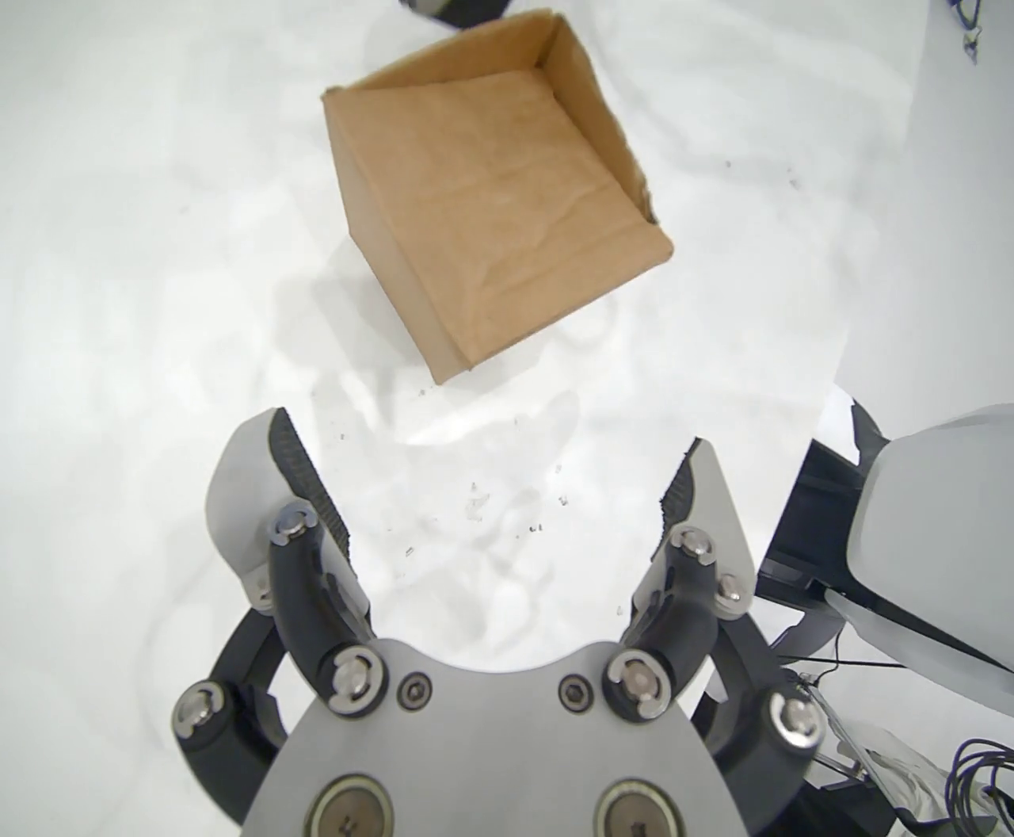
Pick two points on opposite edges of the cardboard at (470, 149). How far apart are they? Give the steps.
Physical size ≈ 8.5 cm
Edges: (423, 50), (552, 322)
Size in pixels = √((552 - 423)² + (322 - 50)²) = 301 px
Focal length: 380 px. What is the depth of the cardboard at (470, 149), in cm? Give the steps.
Depth = focal length × physical size / size in pixels = 380 × 8.5 / 301 = 10.7 cm
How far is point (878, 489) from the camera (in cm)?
30.5
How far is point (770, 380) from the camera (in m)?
0.234
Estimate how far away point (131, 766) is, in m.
0.157
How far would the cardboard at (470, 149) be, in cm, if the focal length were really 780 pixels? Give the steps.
Depth = focal length × physical size / size in pixels = 780 × 8.5 / 301 = 22.0 cm
